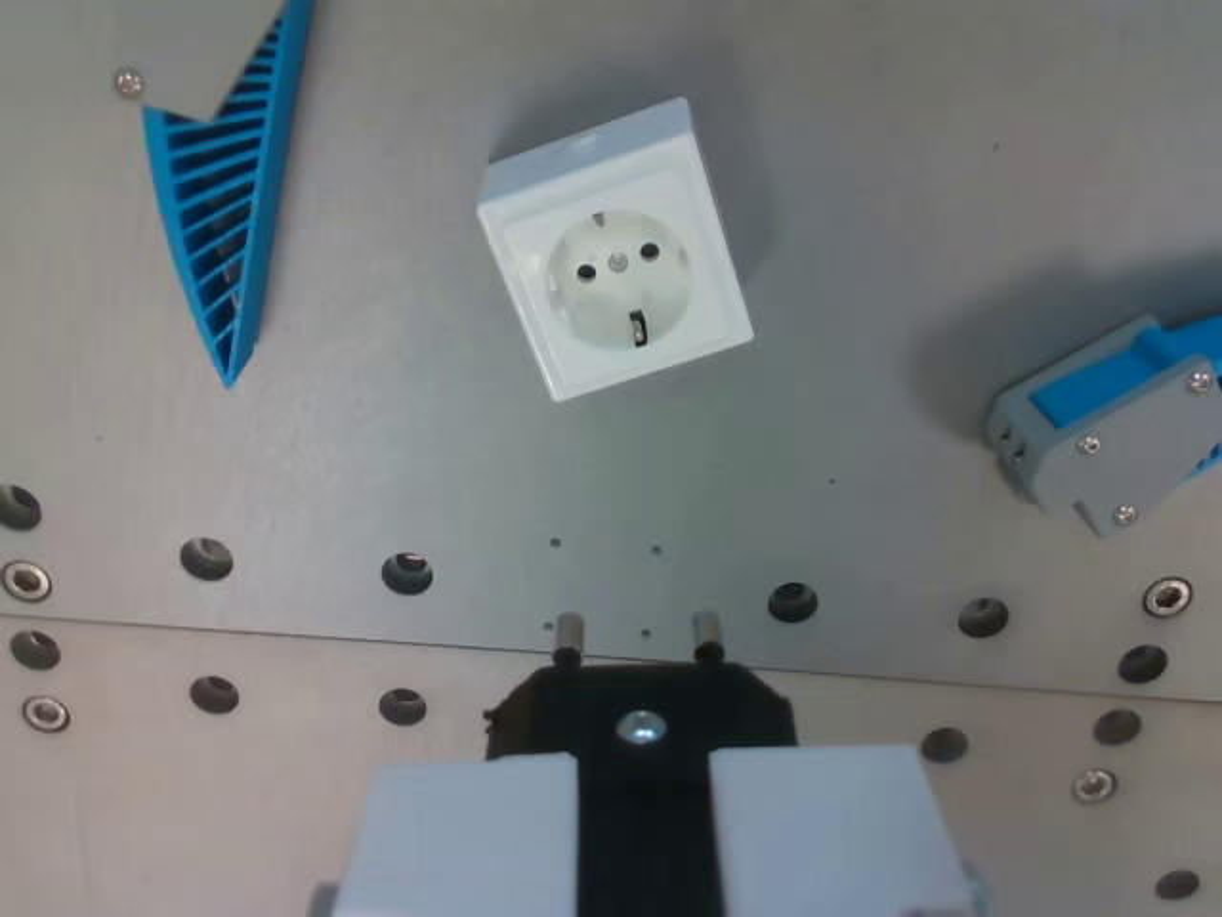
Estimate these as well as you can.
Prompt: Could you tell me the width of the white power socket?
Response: Probably around 6.0 cm.

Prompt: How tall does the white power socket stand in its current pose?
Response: I'd say 5.0 cm.

